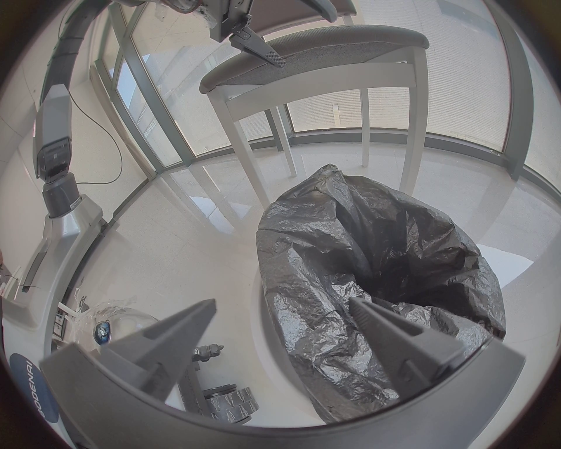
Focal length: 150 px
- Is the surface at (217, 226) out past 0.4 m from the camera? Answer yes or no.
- Yes
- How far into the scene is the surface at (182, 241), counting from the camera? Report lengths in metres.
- 0.659 m
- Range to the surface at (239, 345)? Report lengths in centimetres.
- 30.1 cm
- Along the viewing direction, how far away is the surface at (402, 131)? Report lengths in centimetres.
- 60.7 cm
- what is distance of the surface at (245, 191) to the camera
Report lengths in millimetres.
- 769 mm
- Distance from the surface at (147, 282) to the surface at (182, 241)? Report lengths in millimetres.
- 273 mm
